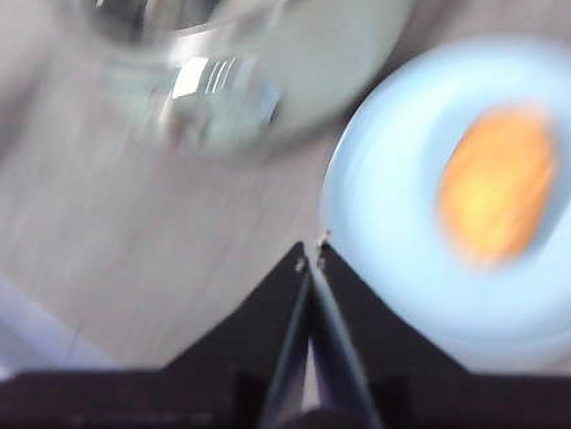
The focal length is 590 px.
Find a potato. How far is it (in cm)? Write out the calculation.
Pixel: (499, 176)
Edges: (444, 170), (546, 200)
Span in the image = √((546 - 444)² + (200 - 170)²) = 106 px
True span ≈ 5.9 cm
Distance = focal length · true span / span in the image = 590 · 5.9 / 106 = 32.8 cm
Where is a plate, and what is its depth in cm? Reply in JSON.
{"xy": [380, 159], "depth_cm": 41.8}
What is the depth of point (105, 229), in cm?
46.8
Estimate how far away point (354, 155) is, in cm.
41.8
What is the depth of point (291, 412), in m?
0.103
